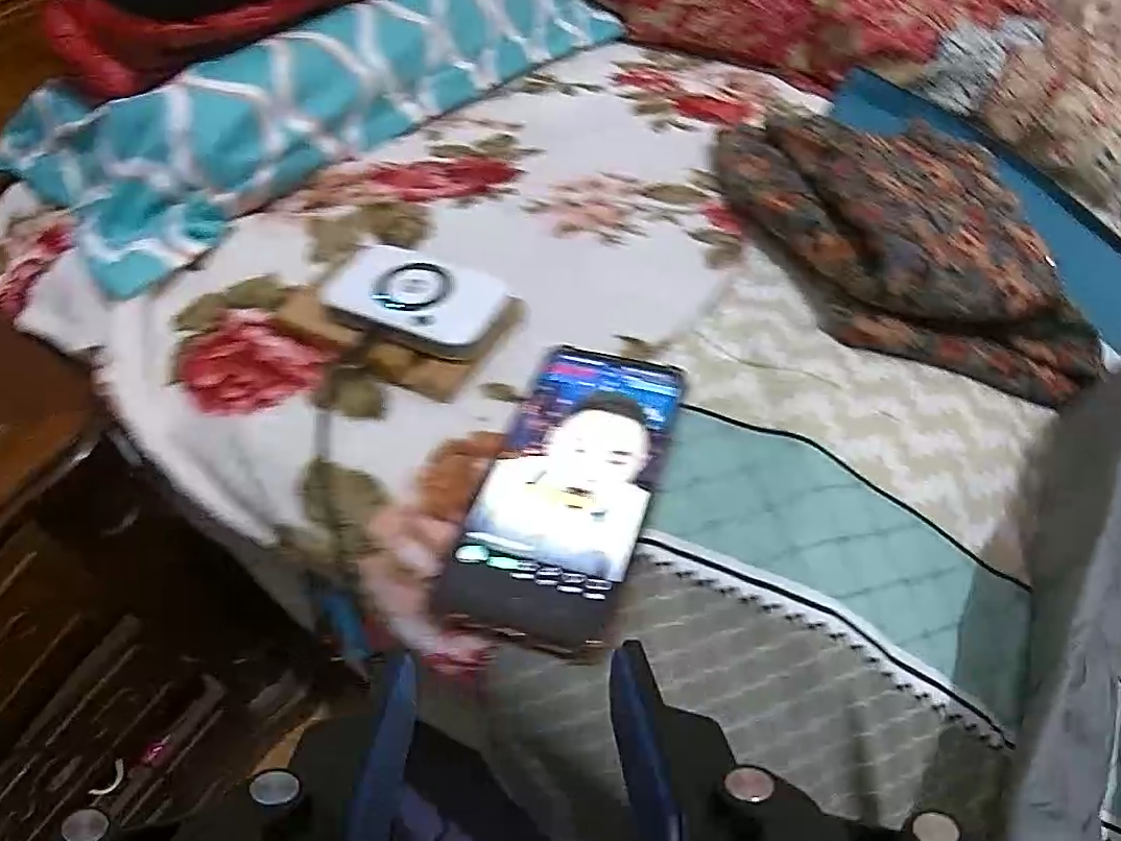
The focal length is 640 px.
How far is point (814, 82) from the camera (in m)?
0.557
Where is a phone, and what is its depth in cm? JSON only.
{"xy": [542, 553], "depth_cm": 24.4}
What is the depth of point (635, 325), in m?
0.324
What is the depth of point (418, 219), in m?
0.387
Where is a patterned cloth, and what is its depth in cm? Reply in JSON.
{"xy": [907, 223], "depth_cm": 28.9}
